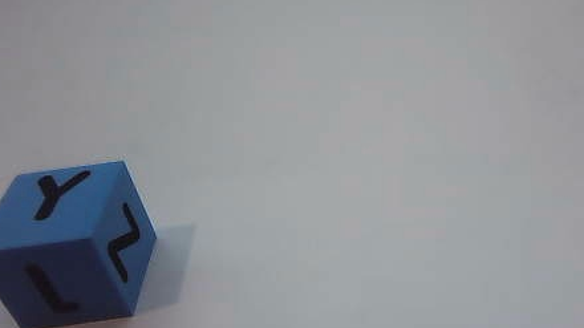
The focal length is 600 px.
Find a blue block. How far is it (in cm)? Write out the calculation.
Location: (61, 251)
Edge pixels: (51, 170), (73, 323)
Size in pixels = √((73 − 51)² + (323 − 170)²) = 155 px
True size ≈ 6.8 cm
Depth = focal length × true size / size in pixels = 600 × 6.8 / 155 = 26.3 cm
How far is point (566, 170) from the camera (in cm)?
32.5
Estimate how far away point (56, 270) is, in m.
0.246
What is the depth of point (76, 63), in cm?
48.1
